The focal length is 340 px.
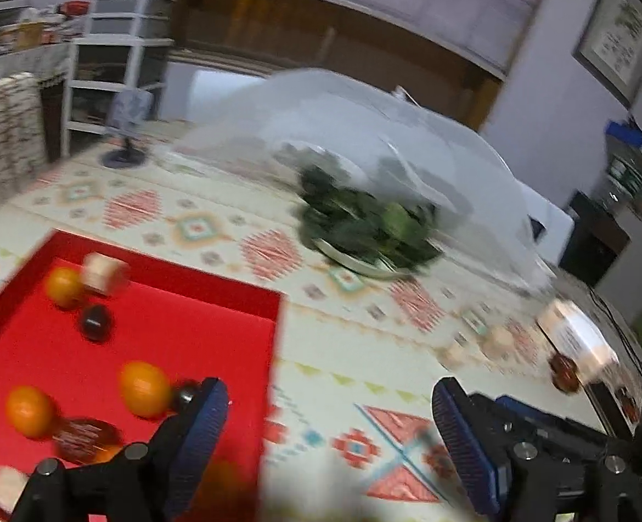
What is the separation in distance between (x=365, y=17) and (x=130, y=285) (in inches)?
59.21

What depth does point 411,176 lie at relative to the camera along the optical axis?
0.594 meters

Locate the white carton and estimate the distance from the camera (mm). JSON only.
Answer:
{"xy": [576, 335], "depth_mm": 399}

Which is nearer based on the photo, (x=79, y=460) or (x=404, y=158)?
(x=79, y=460)

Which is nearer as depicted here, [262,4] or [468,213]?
[468,213]

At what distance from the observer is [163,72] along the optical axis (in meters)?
1.270

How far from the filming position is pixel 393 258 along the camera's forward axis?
420mm

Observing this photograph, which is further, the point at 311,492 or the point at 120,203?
the point at 120,203

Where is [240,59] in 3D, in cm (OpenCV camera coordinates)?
(-37.9, -95.6, 135.3)

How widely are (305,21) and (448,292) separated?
56.37 inches

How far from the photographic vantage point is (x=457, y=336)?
0.376 meters

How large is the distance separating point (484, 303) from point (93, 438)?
50.0 centimetres

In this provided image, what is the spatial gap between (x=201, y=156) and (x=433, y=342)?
1.395 feet

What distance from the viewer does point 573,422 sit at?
0.175m

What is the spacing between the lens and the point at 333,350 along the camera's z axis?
0.972 ft

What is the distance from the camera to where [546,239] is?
100.3 cm

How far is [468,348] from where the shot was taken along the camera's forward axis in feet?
1.193

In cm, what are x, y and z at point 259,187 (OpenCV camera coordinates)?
(-9.5, -11.4, 50.7)
